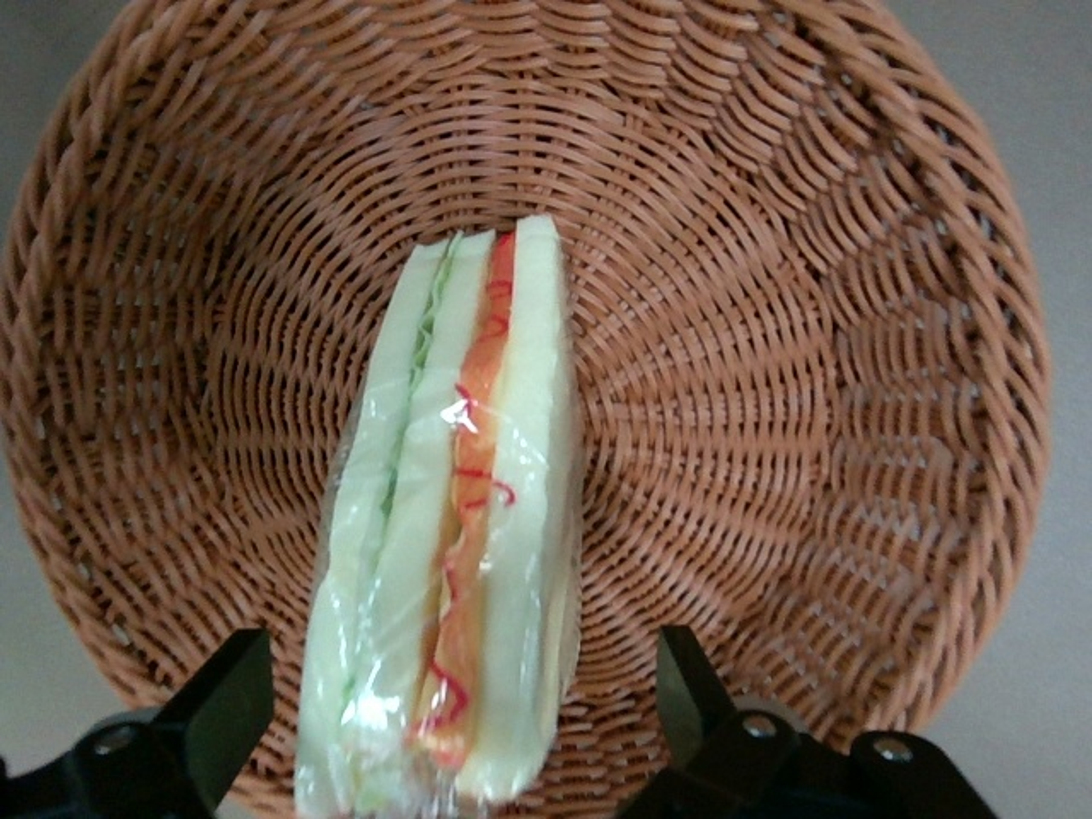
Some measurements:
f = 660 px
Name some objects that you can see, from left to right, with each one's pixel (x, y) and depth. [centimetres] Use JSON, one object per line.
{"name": "wrapped sandwich", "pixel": [441, 650], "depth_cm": 13.2}
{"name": "brown wicker basket", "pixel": [807, 325], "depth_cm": 20.8}

